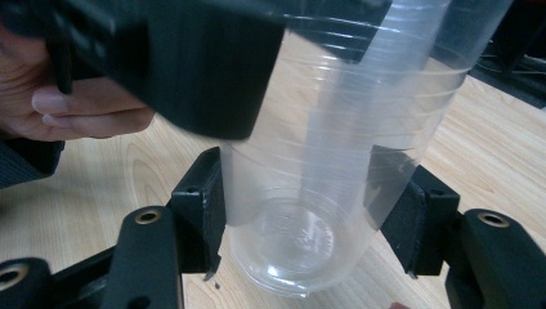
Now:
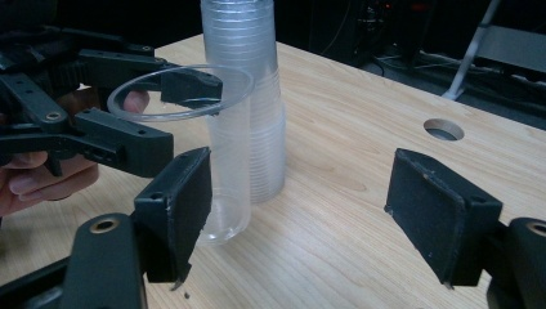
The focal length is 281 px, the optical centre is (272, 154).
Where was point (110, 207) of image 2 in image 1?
hidden
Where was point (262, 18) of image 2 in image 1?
[431, 19]
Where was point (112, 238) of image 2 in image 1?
on the gripper
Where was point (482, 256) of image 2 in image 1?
on the gripper
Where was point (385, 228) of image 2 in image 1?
hidden
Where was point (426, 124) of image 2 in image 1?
out of view
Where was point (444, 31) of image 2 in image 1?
out of view
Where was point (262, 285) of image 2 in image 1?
out of view
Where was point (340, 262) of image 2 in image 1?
out of view
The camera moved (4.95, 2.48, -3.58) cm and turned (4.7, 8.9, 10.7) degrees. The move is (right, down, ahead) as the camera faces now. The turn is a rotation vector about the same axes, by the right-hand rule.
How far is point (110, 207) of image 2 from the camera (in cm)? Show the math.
Match in image 1: hidden, so can't triangulate
Depth by eye ≈ 28.3 cm
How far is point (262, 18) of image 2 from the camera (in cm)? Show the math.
Match in image 1: (431, 19)
Lens distortion: small
Corrected for the turn = (431, 19) rotated by (-4.7, -8.9, -10.7) degrees = (351, 33)
Shift in x = 351 - 262 = 89 px
Pixels from centre = 351 - 272 = 79 px
Depth = (focal length · move right - pixels from centre · move ahead) / shift = (281 · 4.95 - 79 · (-3.58)) / 89 = (1390.95 - (-282.82)) / 89 = 1673.77 / 89 = 18.8 cm
